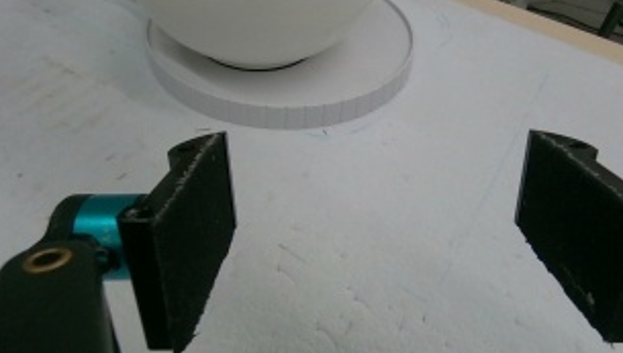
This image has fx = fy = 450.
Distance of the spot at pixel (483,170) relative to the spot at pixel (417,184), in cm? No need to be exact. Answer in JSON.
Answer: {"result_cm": 4}
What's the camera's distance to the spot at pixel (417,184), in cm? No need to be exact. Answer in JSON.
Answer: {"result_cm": 22}
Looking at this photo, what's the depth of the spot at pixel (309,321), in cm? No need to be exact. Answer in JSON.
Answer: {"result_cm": 17}
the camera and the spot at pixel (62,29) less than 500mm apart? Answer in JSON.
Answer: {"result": true}
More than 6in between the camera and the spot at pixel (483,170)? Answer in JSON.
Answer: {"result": true}
